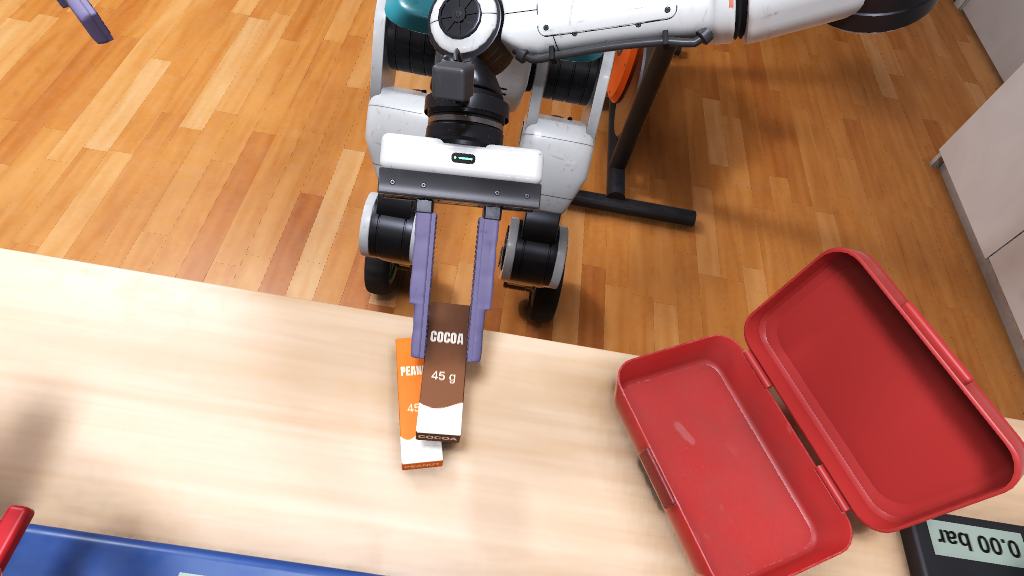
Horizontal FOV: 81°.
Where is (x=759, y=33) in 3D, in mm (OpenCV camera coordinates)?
(175, -180, 424)

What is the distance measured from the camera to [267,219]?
61.90 inches

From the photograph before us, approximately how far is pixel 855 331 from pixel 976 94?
2557 millimetres

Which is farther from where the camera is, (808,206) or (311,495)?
(808,206)

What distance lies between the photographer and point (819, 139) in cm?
208.2

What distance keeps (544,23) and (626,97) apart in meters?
1.341

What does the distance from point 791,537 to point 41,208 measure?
1.771 m

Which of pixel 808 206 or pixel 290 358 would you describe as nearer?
pixel 290 358

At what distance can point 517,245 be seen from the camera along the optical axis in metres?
1.059

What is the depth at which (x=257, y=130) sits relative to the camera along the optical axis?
1742 mm

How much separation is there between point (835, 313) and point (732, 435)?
5.77 inches

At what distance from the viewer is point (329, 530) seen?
18.95 inches

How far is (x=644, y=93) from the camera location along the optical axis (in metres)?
1.522

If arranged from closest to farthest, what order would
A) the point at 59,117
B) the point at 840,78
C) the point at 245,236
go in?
the point at 245,236 → the point at 59,117 → the point at 840,78

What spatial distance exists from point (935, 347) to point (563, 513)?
1.033 ft

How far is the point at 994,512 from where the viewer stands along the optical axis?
57.0 centimetres

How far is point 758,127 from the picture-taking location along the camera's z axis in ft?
6.799

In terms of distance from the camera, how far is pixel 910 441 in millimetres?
483

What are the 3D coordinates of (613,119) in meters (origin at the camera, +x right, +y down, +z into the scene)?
(0.319, -0.529, 1.880)

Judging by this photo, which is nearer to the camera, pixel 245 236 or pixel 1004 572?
pixel 1004 572

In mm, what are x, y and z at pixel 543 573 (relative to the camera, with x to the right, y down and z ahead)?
(26, 232, 485)

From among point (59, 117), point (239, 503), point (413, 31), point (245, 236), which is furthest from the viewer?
point (59, 117)

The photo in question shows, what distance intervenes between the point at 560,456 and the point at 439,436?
130 millimetres
